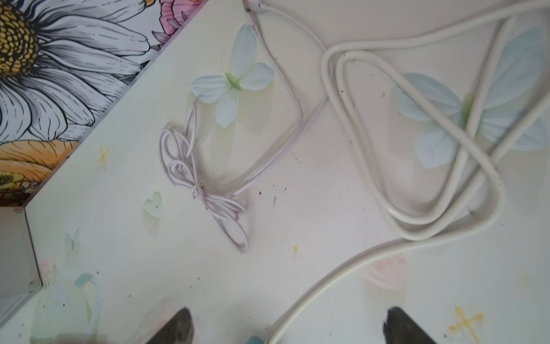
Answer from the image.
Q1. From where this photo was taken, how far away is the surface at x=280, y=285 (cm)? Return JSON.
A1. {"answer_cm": 24.0}

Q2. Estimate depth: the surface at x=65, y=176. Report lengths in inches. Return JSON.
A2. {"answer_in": 17.0}

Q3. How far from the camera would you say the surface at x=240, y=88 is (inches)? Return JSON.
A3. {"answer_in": 11.3}

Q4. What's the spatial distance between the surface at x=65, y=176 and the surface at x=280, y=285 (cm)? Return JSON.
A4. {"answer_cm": 42.9}

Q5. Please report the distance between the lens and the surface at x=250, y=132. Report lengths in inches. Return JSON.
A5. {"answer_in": 10.8}

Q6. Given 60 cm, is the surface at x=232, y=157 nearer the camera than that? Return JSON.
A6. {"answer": true}

